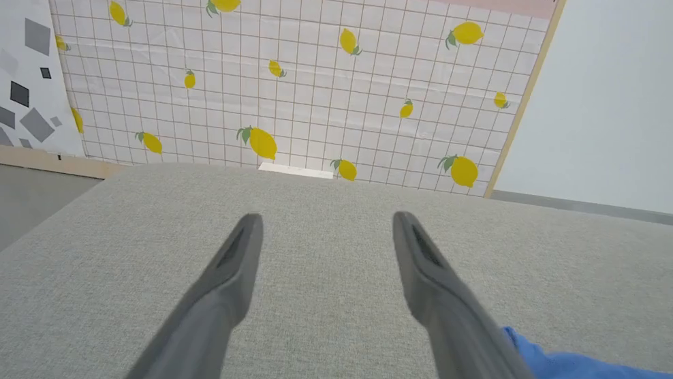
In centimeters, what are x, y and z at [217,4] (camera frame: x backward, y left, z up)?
(-79.5, 29.0, 45.2)

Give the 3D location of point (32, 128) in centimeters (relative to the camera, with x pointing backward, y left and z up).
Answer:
(-97.7, 97.5, 19.8)

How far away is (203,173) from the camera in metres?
0.44

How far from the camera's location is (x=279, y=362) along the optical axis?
20.8 centimetres

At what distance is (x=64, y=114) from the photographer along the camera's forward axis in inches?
37.12

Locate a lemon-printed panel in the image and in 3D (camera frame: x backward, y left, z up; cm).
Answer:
(300,82), at (-87.8, 9.5, 28.4)

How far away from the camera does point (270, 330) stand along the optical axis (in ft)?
0.75

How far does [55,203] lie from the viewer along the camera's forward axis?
36.37 inches

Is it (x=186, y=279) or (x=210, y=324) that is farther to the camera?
(x=186, y=279)

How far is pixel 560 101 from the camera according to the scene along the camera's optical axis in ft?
3.36

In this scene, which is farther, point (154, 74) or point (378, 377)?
point (154, 74)

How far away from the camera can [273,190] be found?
40.9cm

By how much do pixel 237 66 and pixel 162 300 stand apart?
75.8 centimetres

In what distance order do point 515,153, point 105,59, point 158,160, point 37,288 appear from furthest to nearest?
point 515,153, point 158,160, point 105,59, point 37,288

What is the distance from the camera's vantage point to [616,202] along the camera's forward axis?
1.19 metres

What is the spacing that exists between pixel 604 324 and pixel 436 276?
29.2cm

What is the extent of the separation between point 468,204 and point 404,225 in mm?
377

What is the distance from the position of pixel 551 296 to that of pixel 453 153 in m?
0.70
